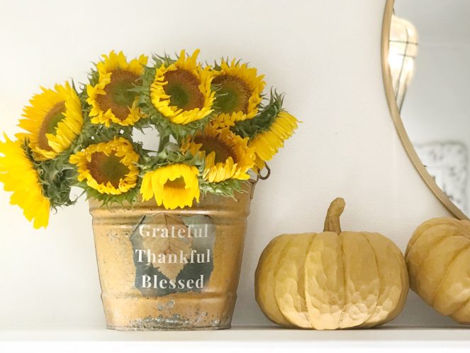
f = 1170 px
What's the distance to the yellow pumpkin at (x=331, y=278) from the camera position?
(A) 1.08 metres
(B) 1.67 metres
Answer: B
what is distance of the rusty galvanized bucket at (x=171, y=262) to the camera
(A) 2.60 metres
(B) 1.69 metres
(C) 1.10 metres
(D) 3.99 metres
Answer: B
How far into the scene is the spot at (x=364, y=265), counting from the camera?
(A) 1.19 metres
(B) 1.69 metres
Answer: B
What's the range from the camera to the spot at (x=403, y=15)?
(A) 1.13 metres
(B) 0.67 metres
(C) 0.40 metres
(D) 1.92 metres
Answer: D
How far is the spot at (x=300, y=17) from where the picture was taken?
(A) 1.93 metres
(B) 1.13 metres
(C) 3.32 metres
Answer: A
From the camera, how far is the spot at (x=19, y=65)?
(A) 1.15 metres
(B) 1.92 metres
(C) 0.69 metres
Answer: B
